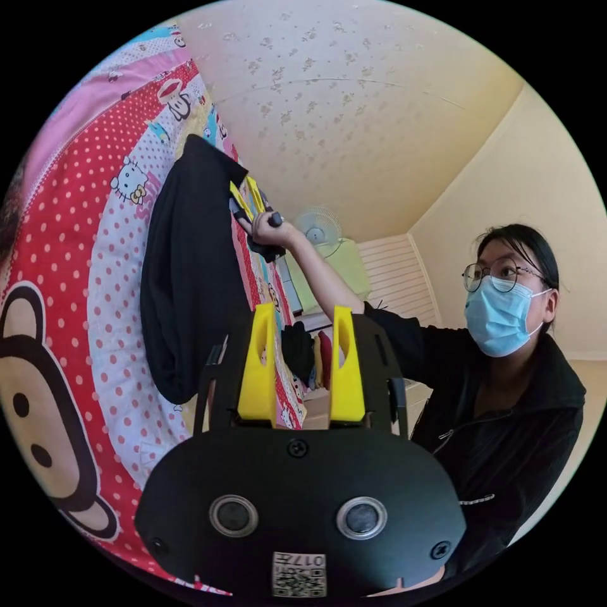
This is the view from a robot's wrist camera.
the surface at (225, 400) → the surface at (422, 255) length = 331 centimeters
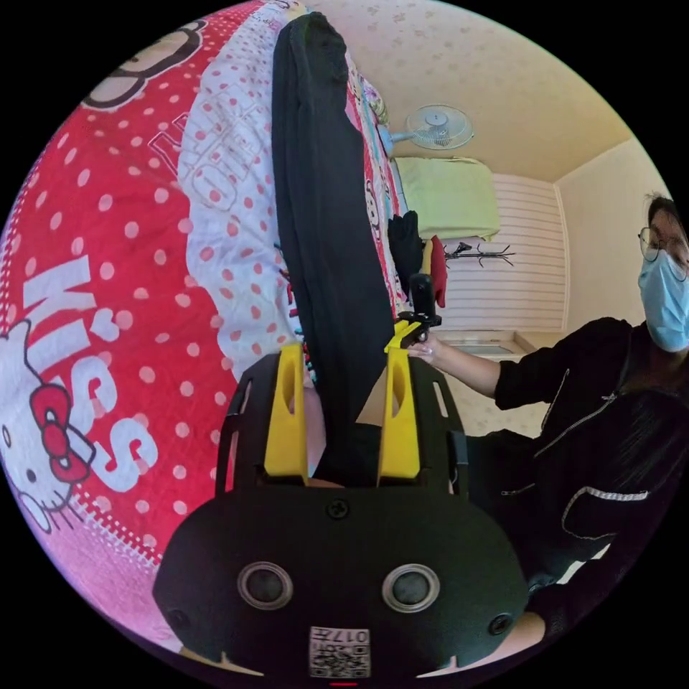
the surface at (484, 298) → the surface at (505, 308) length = 34 centimeters
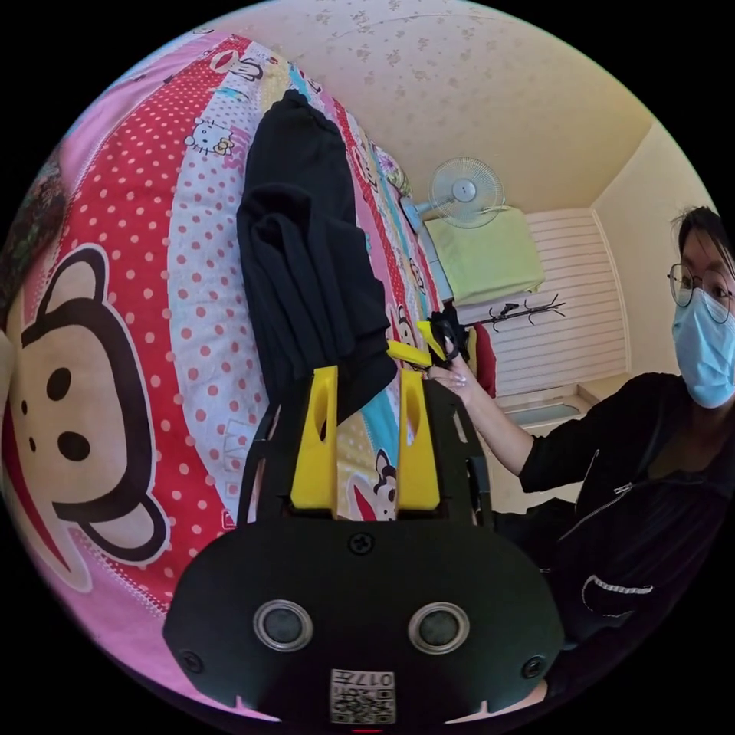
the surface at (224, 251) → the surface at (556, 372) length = 290 centimeters
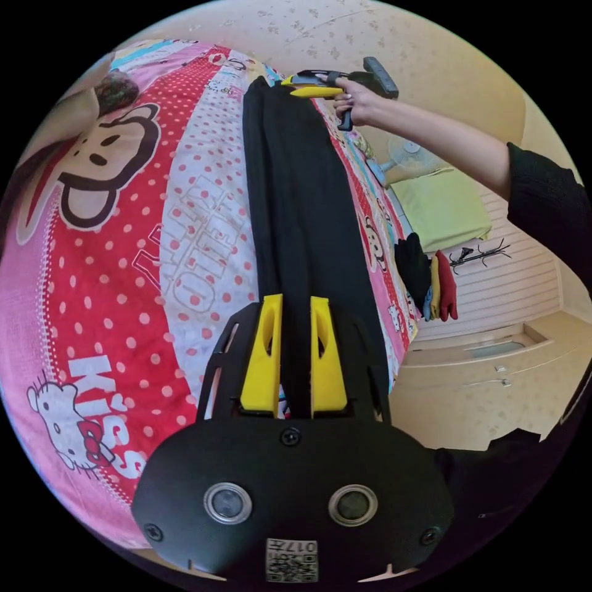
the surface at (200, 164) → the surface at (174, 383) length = 23 centimeters
